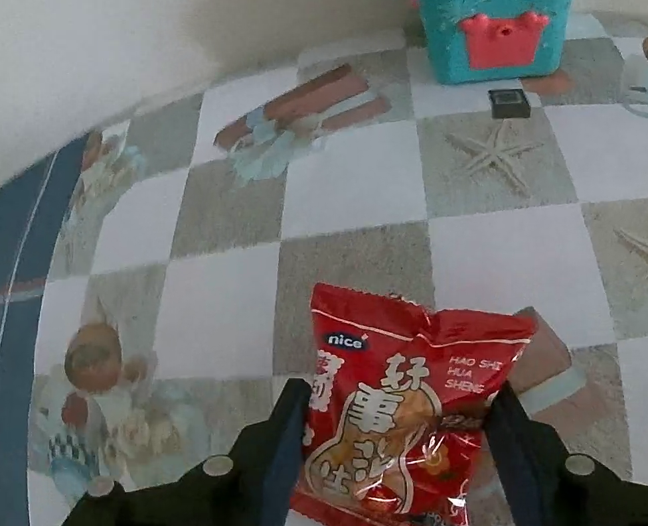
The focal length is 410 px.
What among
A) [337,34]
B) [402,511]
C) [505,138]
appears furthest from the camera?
[337,34]

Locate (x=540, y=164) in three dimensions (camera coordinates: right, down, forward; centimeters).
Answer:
(9.4, -4.5, 16.0)

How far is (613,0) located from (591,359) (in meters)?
0.243

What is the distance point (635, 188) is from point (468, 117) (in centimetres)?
8.8

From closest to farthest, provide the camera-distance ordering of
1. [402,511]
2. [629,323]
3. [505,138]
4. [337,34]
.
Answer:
[402,511] → [629,323] → [505,138] → [337,34]

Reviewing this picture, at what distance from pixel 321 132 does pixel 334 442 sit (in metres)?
0.157

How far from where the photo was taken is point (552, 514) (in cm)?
5.7

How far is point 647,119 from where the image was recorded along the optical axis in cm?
15.1

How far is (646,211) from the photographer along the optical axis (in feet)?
0.438

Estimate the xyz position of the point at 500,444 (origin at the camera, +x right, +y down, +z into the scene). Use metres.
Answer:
(0.044, 0.046, 0.089)

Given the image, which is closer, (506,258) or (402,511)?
(402,511)

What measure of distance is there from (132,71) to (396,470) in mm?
308

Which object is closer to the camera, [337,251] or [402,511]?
[402,511]

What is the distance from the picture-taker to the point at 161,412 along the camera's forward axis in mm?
168

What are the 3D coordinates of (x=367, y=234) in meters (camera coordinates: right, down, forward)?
(0.018, -0.012, 0.172)

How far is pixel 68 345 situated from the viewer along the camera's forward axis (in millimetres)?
207

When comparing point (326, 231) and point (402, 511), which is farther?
point (326, 231)

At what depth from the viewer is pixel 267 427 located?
0.307 ft

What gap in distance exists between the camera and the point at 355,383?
4.23 inches

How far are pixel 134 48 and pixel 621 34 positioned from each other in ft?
1.081

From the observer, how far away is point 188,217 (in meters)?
0.212

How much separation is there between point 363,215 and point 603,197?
0.349ft

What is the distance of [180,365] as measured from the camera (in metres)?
0.175
